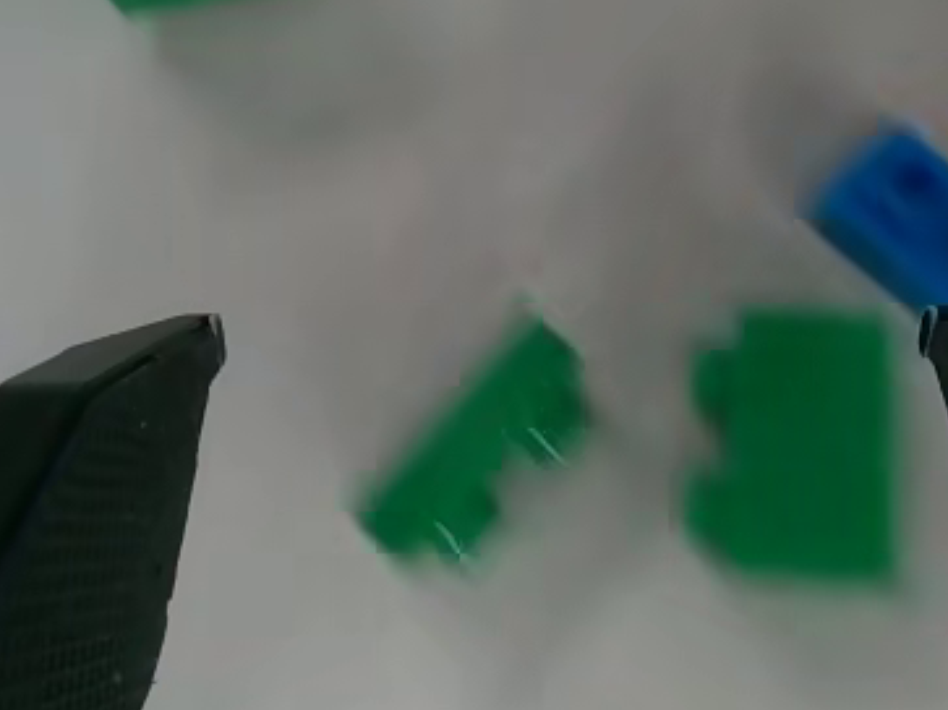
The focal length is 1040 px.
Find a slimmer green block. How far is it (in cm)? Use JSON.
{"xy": [476, 434], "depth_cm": 12.9}
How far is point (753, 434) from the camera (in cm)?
13.0
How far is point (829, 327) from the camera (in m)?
0.13
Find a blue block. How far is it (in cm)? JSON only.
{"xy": [936, 225], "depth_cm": 13.7}
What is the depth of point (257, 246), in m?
0.16
